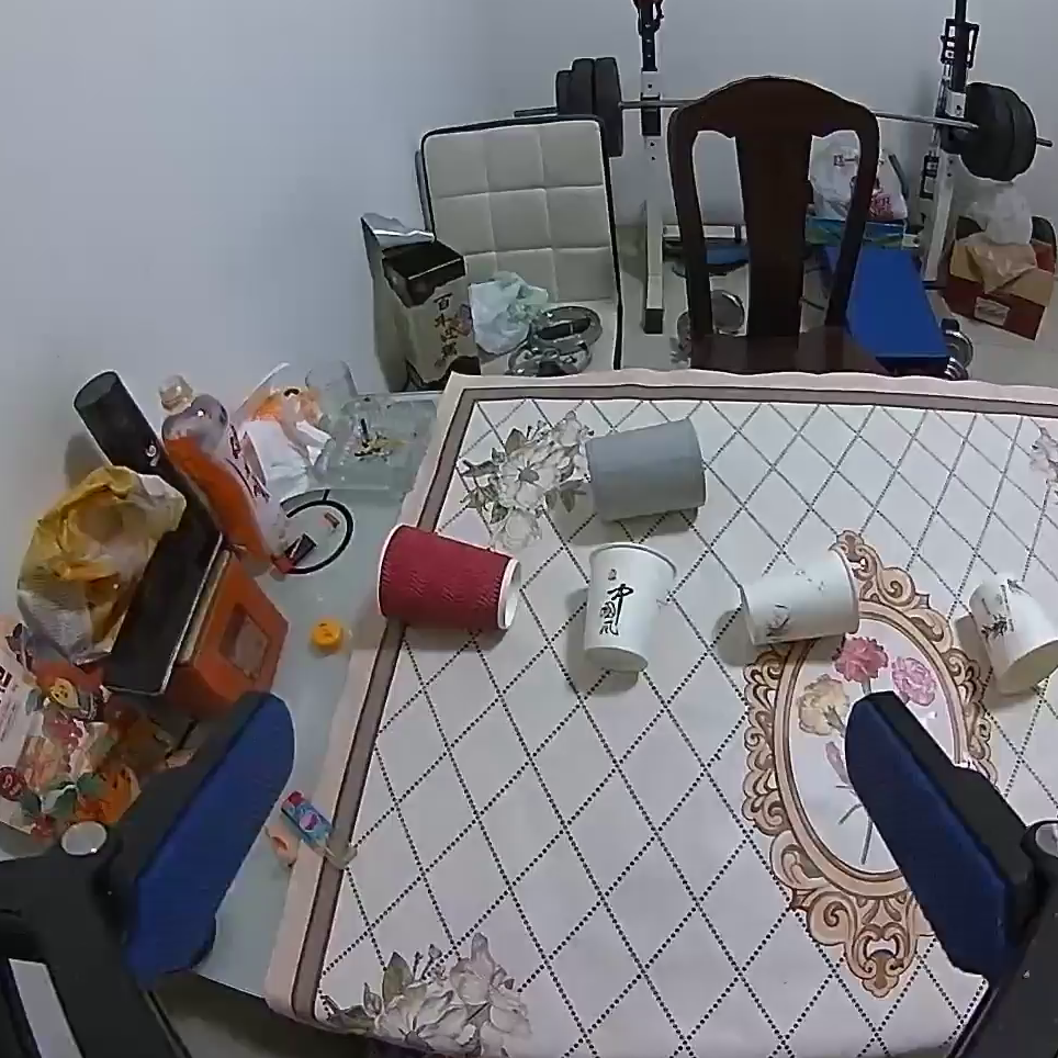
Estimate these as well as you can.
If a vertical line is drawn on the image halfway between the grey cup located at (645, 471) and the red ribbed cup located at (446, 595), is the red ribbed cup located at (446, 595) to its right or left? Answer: left
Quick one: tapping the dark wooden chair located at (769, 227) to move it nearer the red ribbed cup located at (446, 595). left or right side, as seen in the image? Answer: right
